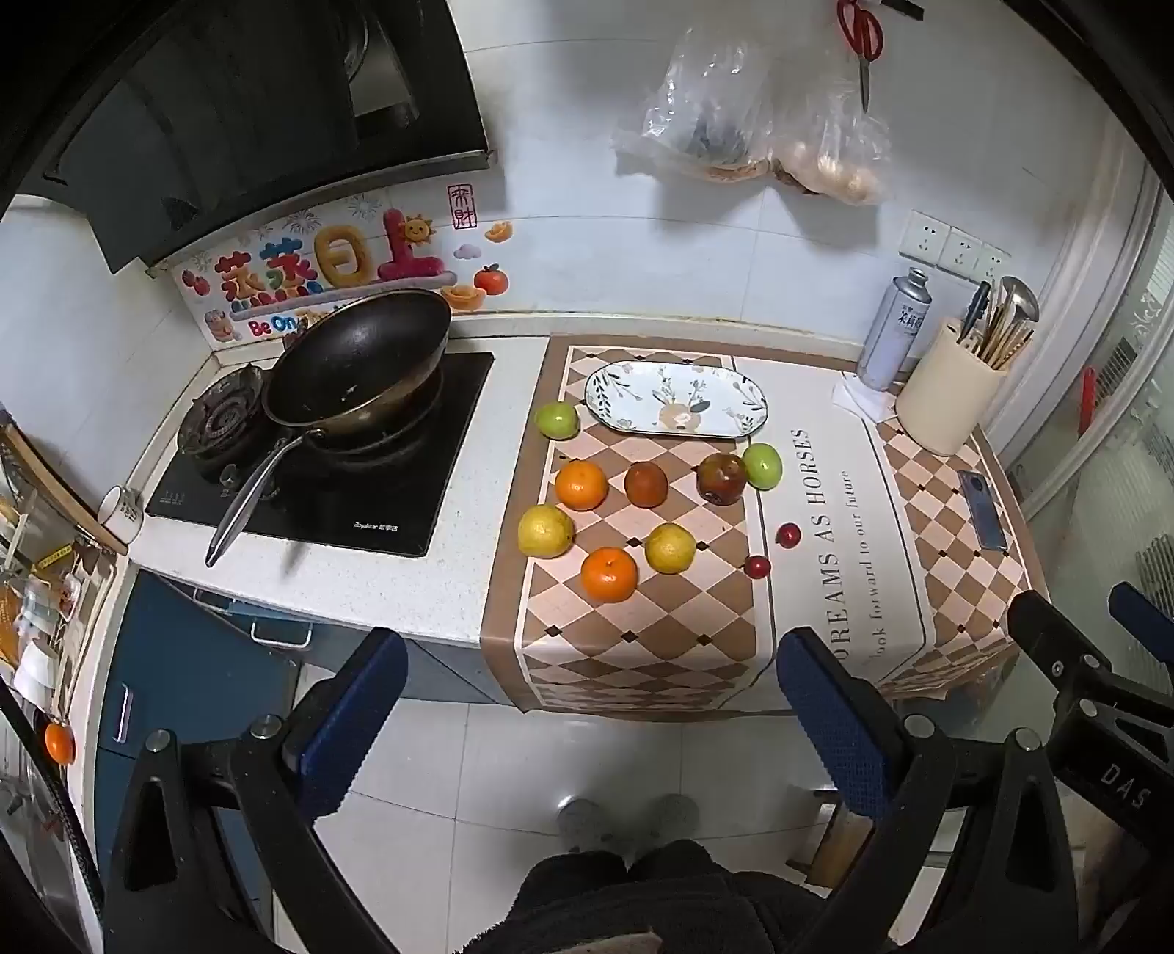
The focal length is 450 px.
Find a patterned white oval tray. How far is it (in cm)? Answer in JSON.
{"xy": [629, 395], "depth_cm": 69.5}
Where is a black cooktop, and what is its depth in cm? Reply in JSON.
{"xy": [381, 508], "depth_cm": 58.5}
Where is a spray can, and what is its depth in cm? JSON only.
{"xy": [902, 310], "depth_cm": 57.9}
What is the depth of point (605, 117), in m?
0.472
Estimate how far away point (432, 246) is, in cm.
66.9
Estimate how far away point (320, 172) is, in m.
0.449
